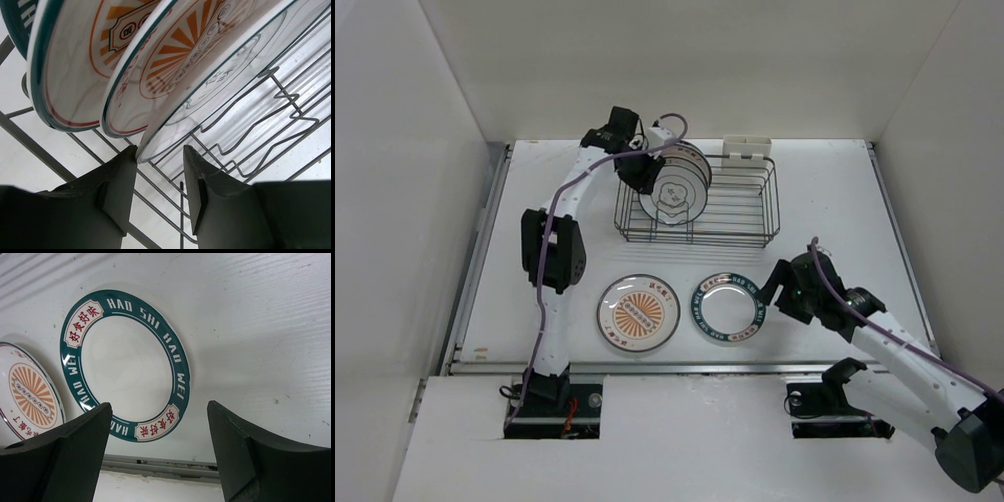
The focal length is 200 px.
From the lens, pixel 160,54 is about 12.0 centimeters away.
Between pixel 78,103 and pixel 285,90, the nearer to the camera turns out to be pixel 78,103.
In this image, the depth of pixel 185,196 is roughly 28.3 centimeters.
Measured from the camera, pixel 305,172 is 28.0 centimeters away.
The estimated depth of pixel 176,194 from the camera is 28.7 centimeters.
